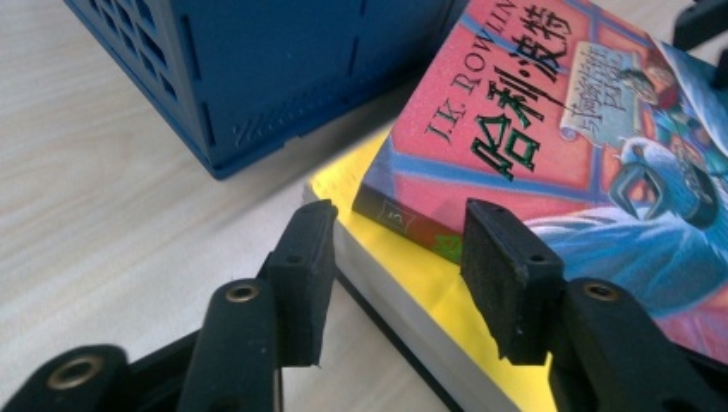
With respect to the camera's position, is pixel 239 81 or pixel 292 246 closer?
pixel 292 246

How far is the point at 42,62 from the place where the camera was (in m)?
0.193

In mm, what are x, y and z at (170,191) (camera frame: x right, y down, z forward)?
(-90, -7, 172)

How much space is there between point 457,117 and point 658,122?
0.327 ft

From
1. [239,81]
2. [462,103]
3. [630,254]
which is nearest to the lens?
[630,254]

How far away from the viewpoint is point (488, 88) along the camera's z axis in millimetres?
134

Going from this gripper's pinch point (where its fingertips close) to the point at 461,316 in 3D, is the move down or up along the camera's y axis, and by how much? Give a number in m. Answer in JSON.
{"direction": "down", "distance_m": 0.025}

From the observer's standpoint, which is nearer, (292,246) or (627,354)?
(627,354)

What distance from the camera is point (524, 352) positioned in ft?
0.235

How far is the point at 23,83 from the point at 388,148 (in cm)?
19.8

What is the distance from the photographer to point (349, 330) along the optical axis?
15.6 centimetres

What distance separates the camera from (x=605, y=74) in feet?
0.541

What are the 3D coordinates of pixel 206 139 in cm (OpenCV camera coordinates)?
(-6.7, -2.8, 15.7)

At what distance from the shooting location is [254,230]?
171 mm

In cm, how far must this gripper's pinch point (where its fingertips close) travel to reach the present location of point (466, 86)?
5.9

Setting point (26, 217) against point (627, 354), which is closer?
point (627, 354)

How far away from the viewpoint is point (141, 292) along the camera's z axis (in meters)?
0.147

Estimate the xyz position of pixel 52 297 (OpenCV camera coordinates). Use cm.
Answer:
(-11.8, 3.5, 14.0)

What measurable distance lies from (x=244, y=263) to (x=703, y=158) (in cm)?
19.6

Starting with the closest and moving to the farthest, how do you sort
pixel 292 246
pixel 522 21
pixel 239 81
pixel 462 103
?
1. pixel 292 246
2. pixel 462 103
3. pixel 239 81
4. pixel 522 21

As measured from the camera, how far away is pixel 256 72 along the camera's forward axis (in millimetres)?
151

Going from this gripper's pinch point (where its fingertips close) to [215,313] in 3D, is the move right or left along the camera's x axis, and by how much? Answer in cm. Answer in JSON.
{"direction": "left", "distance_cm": 3.5}

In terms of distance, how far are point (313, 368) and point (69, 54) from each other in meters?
0.209

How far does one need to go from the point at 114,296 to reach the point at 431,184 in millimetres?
131

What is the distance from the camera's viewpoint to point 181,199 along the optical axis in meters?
0.171

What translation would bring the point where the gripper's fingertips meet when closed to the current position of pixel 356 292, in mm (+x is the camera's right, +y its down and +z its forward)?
(-13, 31, 51)

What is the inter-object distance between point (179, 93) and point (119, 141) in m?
0.055
